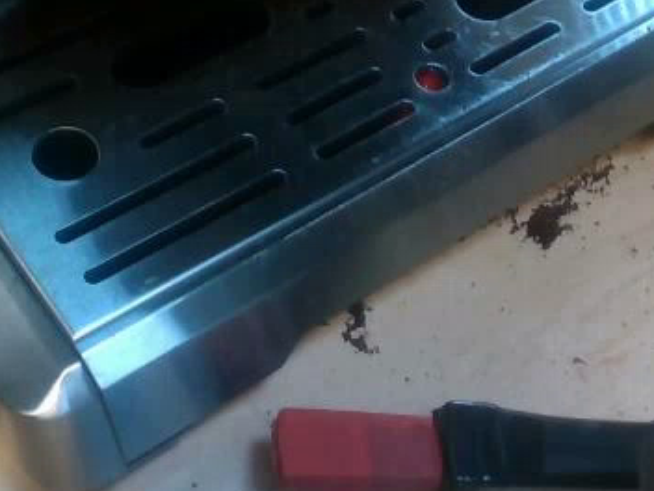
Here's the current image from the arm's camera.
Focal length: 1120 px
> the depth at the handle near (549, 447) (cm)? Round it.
approx. 33 cm
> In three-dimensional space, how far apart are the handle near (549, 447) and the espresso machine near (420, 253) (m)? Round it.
approx. 0.07 m
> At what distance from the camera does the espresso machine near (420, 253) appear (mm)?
approx. 359 mm
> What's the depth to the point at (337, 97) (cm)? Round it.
approx. 35 cm
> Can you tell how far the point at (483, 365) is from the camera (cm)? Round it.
approx. 37 cm
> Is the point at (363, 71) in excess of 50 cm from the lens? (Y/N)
N
